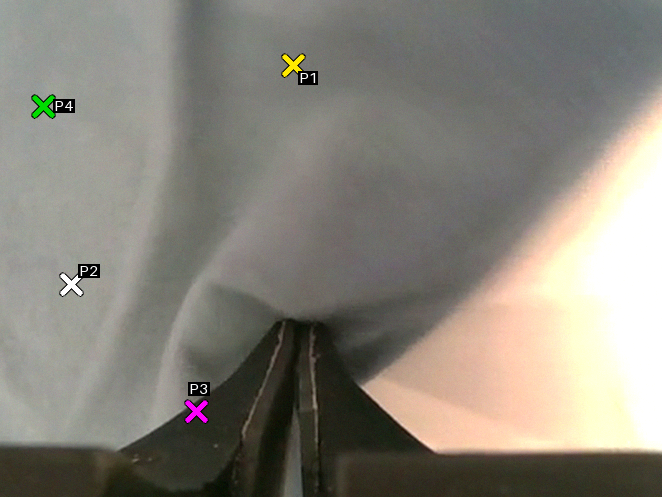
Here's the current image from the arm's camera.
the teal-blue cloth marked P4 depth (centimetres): 16.3
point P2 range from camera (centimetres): 17.3
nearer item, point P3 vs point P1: point P3
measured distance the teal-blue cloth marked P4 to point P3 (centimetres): 10.7
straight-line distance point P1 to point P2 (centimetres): 8.8
